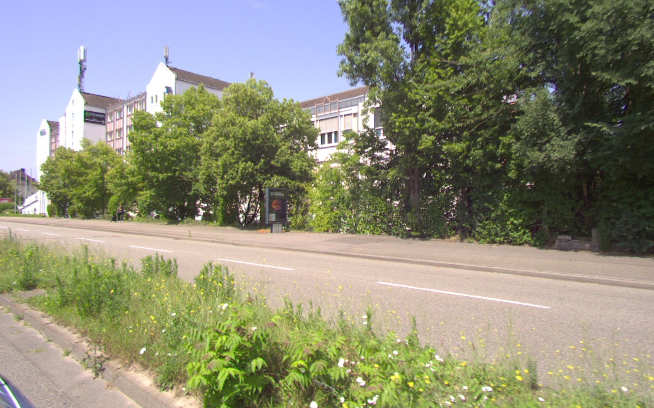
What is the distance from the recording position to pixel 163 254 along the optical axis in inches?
525

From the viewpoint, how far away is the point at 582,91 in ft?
42.1

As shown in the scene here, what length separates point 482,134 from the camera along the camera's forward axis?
15.4 meters

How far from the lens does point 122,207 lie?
3999 centimetres

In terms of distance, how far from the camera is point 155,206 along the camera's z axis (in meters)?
34.0

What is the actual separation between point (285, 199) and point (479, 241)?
419 inches

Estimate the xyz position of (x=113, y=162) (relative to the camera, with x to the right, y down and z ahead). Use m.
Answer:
(-22.64, -4.33, 43.37)

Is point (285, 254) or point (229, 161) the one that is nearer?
point (285, 254)

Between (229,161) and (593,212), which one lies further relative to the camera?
(229,161)

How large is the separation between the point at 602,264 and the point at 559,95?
5247 mm

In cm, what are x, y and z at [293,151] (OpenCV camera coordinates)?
(-213, -327, 2597)

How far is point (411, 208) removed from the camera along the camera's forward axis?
17.4 meters

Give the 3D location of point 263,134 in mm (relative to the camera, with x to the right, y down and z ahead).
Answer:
(-3542, -3801, 22644)

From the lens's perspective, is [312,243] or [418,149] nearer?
[418,149]

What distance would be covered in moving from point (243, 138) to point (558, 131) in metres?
15.7

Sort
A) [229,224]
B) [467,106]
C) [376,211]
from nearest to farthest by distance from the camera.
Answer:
[467,106] → [376,211] → [229,224]

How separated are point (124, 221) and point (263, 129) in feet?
74.0

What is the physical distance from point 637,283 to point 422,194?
9.28 meters

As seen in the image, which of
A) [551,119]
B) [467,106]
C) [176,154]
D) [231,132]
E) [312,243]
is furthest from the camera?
[176,154]

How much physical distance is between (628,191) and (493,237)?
4.45 metres

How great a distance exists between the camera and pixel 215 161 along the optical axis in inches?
1018

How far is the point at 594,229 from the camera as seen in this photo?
1353cm

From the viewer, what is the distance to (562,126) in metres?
12.3
